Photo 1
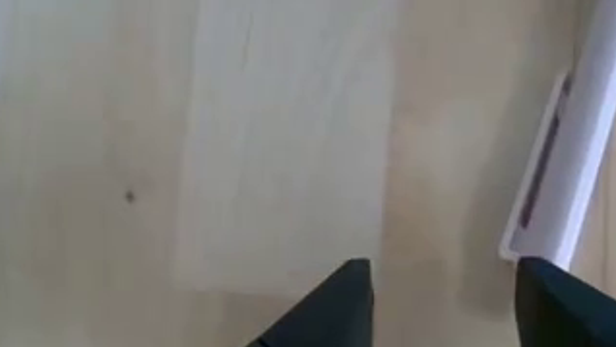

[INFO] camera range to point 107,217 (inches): 6
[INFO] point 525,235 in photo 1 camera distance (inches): 5
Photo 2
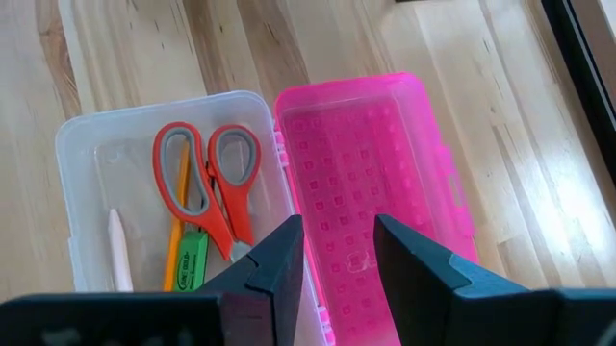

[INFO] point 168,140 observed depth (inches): 9
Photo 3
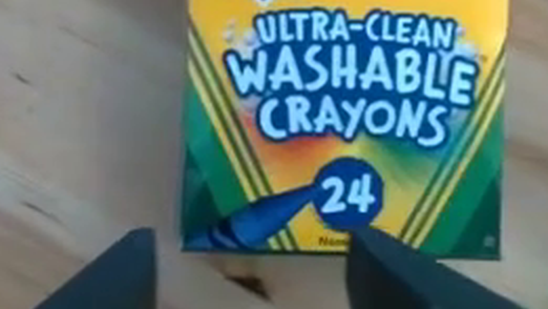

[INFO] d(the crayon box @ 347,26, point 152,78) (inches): 2
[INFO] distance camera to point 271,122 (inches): 6
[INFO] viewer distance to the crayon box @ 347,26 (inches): 6
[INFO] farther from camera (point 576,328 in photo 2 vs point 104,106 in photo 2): point 104,106 in photo 2
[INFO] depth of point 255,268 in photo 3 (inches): 7
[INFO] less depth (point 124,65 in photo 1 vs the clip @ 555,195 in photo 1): clip @ 555,195 in photo 1
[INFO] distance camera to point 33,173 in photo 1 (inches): 6
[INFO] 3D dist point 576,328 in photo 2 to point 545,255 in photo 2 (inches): 14
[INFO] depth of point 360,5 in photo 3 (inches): 6
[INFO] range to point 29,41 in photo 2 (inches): 9
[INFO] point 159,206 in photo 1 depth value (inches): 6
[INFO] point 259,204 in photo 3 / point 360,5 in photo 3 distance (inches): 2
